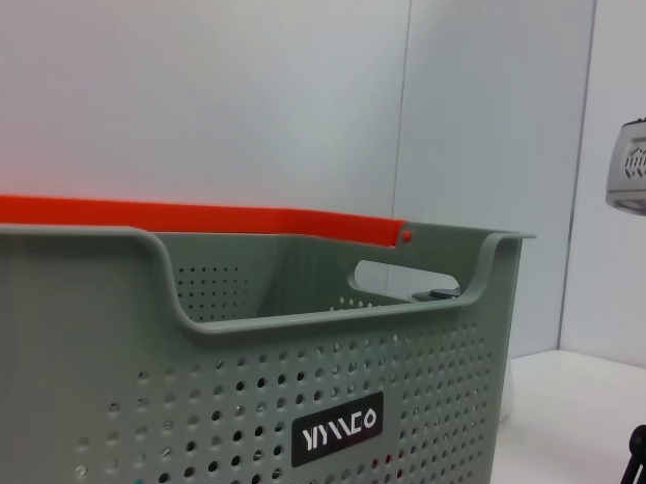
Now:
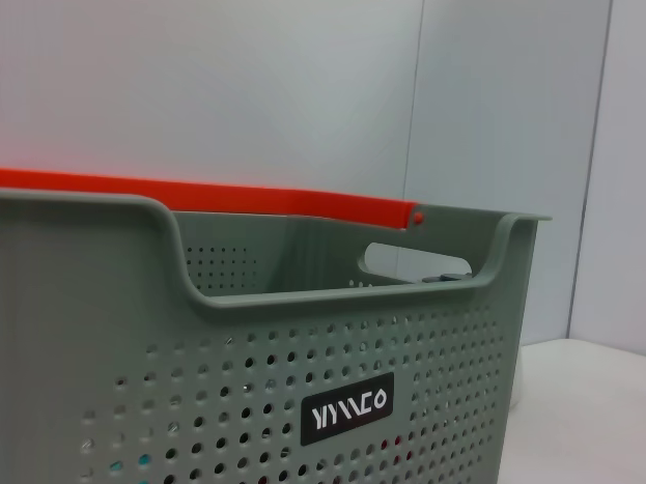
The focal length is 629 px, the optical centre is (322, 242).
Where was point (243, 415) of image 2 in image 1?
[234, 438]
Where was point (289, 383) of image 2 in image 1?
[280, 406]
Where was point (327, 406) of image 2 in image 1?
[317, 427]
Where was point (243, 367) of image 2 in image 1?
[234, 391]
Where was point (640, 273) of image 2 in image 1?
[627, 284]
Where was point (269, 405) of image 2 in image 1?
[260, 428]
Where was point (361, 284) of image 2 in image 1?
[351, 301]
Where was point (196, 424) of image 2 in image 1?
[188, 448]
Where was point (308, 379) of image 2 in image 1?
[298, 401]
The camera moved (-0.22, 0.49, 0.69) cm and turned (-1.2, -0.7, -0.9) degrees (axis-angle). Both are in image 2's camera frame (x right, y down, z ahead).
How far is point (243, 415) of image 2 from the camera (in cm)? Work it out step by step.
Same point in image 1: (234, 438)
Lens distortion: small
Corrected for the turn = (234, 438) rotated by (1.2, 0.7, 0.9) degrees = (239, 422)
Parallax in y = 422 − 415 = 7 px, too small to triangulate
Estimated depth ≈ 25.6 cm
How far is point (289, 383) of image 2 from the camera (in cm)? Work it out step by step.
Same point in image 1: (280, 406)
Lens distortion: small
Corrected for the turn = (280, 406) rotated by (1.2, 0.7, 0.9) degrees = (285, 391)
Parallax in y = 391 − 383 = 8 px, too small to triangulate
Estimated depth ≈ 26.4 cm
